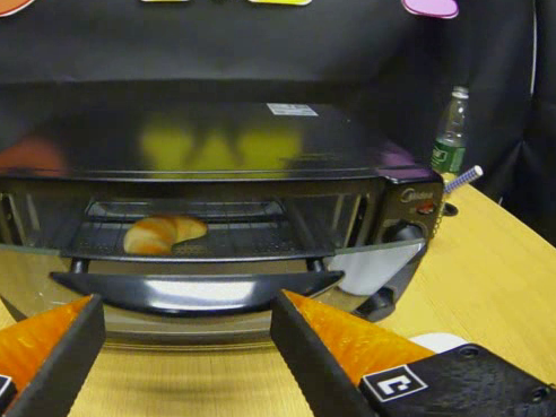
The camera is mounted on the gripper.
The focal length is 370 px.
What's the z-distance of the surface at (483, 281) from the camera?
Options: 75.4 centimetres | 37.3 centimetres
37.3 centimetres
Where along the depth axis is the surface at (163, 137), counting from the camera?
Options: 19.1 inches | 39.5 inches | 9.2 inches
9.2 inches
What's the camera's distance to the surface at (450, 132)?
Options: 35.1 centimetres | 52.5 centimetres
52.5 centimetres
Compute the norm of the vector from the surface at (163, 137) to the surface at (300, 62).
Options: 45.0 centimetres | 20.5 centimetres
45.0 centimetres
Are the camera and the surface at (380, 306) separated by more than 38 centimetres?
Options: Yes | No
No
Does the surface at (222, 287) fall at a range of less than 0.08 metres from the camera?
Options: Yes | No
No
